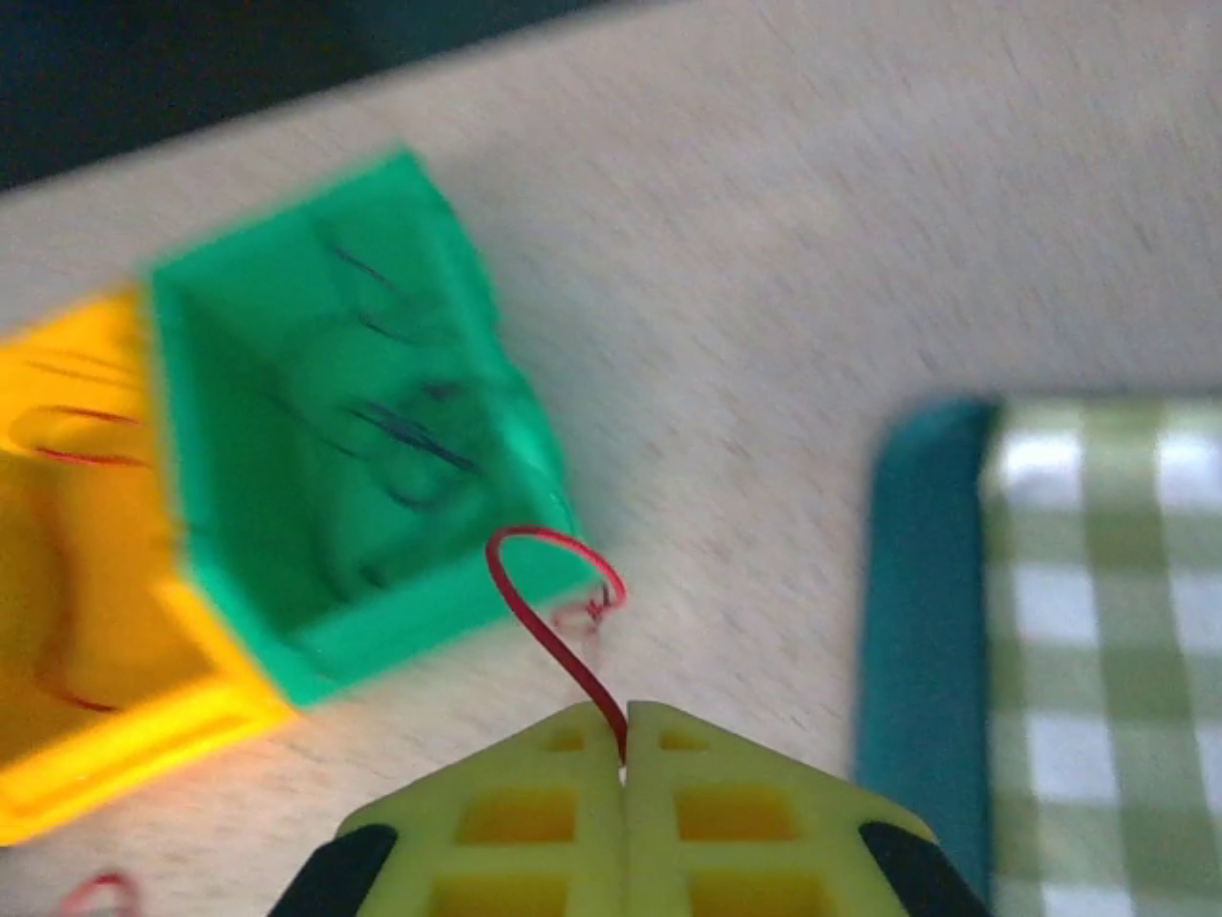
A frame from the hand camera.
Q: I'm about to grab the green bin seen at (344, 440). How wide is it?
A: ~11.8 cm
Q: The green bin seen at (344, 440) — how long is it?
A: ~18.1 cm
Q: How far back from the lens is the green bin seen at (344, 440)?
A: ~33.4 cm
